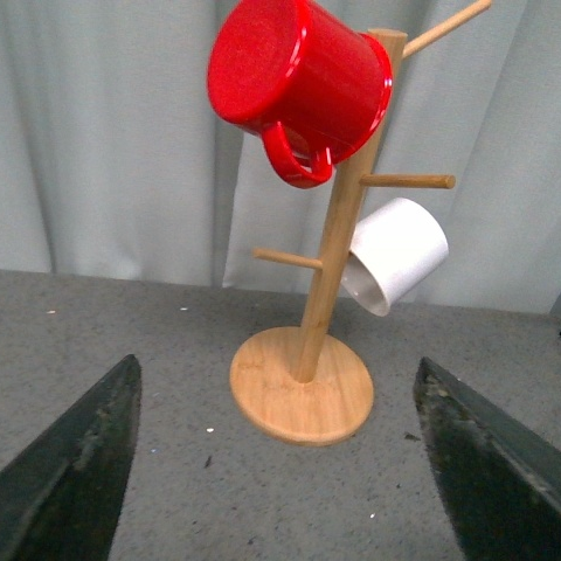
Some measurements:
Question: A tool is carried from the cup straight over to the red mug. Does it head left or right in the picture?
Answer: left

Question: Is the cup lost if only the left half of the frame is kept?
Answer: yes

